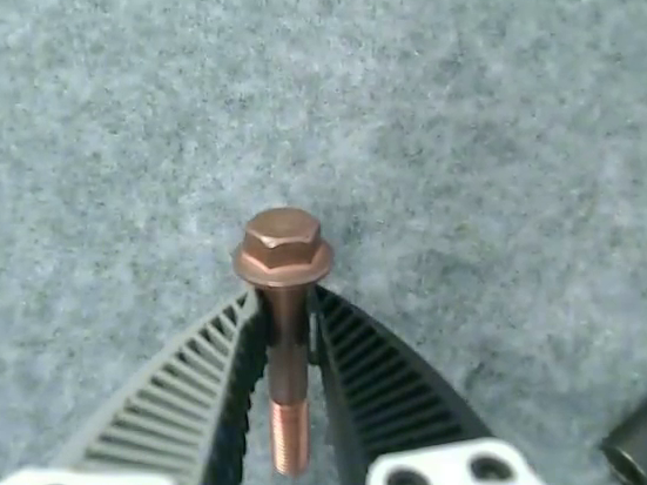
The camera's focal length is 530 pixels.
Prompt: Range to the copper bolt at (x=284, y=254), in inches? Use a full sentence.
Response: The copper bolt at (x=284, y=254) lies at roughly 4.4 in from the camera.

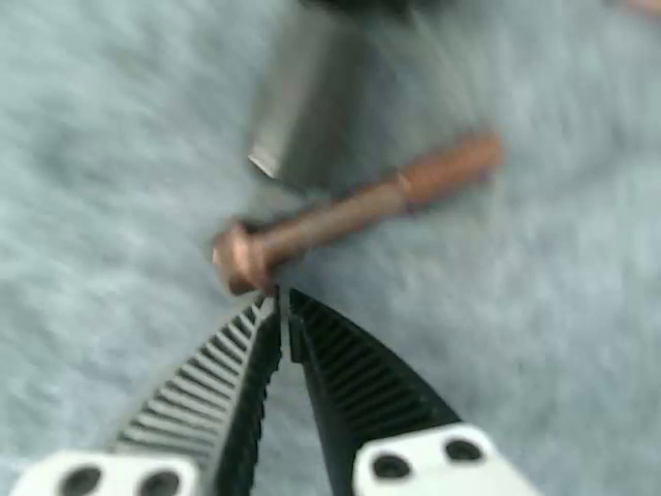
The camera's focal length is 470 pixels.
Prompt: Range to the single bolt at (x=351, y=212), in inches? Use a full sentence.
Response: The single bolt at (x=351, y=212) lies at roughly 4.4 in from the camera.

